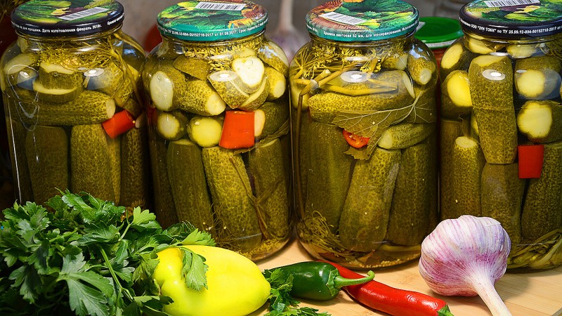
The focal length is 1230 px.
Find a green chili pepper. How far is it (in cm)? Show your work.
Location: (315, 279)
Opposite edges: (263, 274), (370, 279)
Size in pixels = √((370 − 263)² + (279 − 274)²) = 107 px
Real size ≈ 8.0 cm
Distance from the camera = focal length × real size / size in pixels = 1230 × 8.0 / 107 = 92.0 cm
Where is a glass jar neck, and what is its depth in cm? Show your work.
Location: (211, 45)
Opposite edges: (157, 48), (263, 39)
Size in pixels = √((263 − 157)² + (48 − 39)²) = 106 px
Real size ≈ 7.9 cm
Distance from the camera = focal length × real size / size in pixels = 1230 × 7.9 / 106 = 91.7 cm
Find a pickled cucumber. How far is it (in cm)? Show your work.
Location: (326, 172)
Opposite edges: (324, 124), (331, 231)
Size in pixels = √((331 − 324)² + (231 − 124)²) = 107 px
Real size ≈ 8.2 cm
Distance from the camera = focal length × real size / size in pixels = 1230 × 8.2 / 107 = 94.3 cm
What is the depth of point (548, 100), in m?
0.899
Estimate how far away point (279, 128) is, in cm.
95.6
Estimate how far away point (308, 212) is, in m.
0.973
